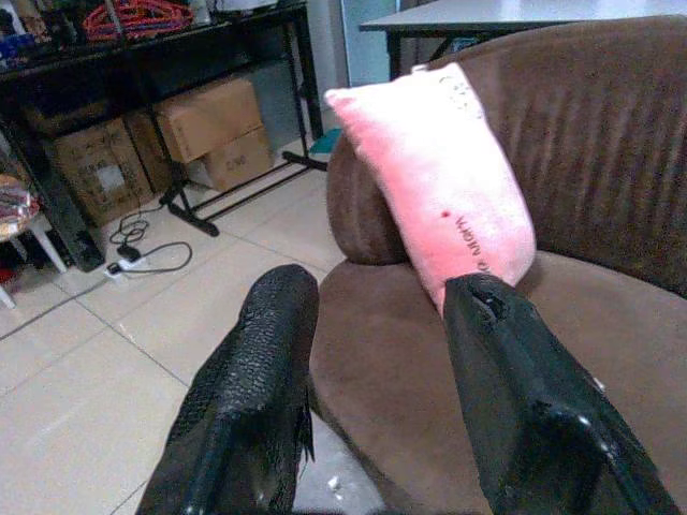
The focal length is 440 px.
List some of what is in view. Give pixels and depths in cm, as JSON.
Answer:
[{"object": "pink pillow", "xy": [440, 181], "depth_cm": 59.8}]

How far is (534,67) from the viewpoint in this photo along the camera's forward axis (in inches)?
29.12

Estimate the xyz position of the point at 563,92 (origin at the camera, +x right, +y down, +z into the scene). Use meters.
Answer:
(0.347, -0.273, 0.717)

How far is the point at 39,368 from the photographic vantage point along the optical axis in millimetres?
1223

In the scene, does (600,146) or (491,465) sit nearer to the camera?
(491,465)

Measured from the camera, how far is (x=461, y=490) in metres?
0.482

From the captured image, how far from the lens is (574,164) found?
72.1 cm

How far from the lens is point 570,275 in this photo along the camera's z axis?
0.738 metres

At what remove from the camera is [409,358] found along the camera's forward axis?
0.612 m

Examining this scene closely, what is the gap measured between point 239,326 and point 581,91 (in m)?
0.793

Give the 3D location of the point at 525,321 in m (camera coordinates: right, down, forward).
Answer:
(0.029, 0.011, 0.073)

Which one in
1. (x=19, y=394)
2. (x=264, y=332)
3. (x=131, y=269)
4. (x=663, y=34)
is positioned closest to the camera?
(x=264, y=332)

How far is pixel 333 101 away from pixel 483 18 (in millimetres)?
542

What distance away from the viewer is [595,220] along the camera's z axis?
72.8cm

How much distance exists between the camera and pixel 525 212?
66.7 centimetres

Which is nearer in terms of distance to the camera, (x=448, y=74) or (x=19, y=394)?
(x=448, y=74)

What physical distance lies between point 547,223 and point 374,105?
391 millimetres

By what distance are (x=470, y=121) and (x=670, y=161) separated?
11.80 inches
